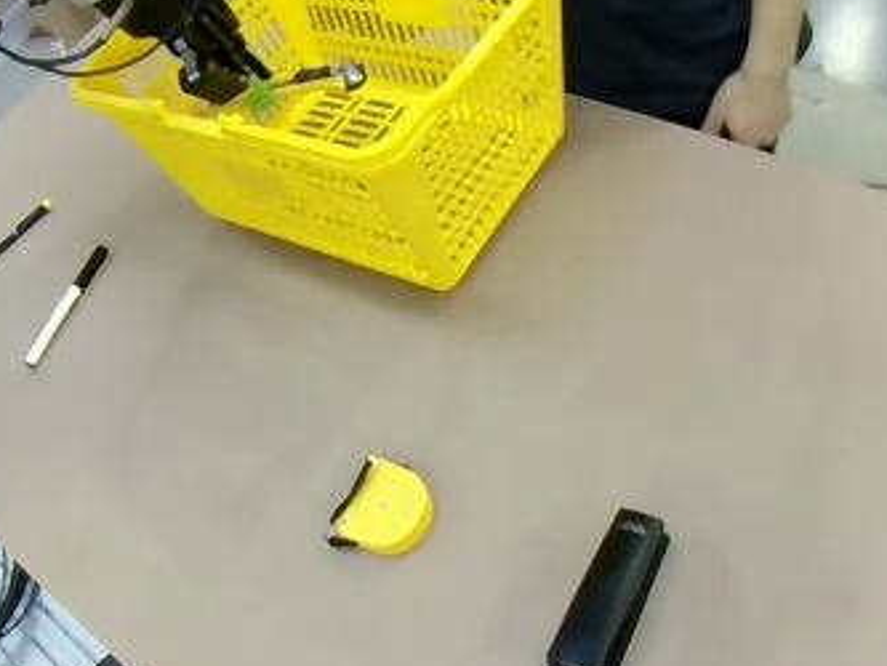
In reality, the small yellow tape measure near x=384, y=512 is 55 millimetres wide.
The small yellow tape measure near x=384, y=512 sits 623 millimetres from the camera.
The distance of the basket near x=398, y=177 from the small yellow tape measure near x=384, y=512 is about 215 millimetres.
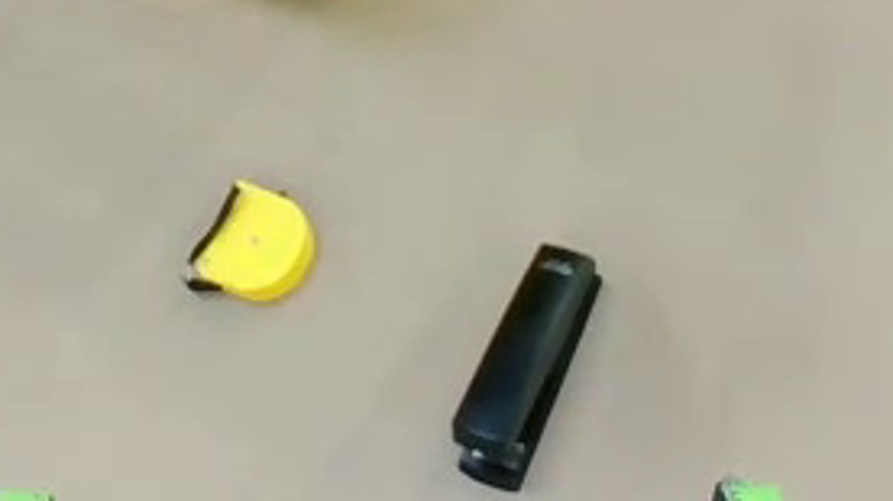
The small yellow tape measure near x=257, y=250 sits 623 millimetres from the camera.
